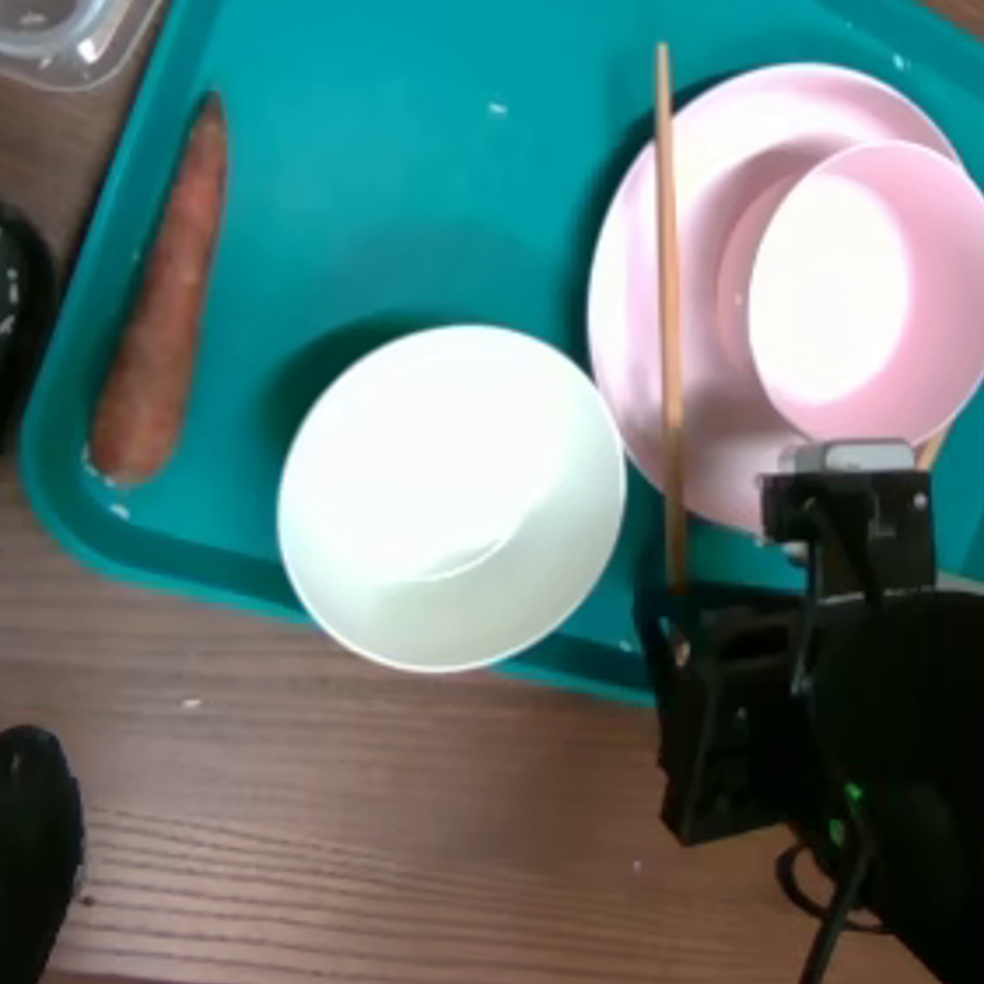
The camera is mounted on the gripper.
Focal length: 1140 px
Q: What's the actual width across the white bowl at <453, 492>? [cm] Roughly is fine. Write numbers in words.
A: twelve centimetres
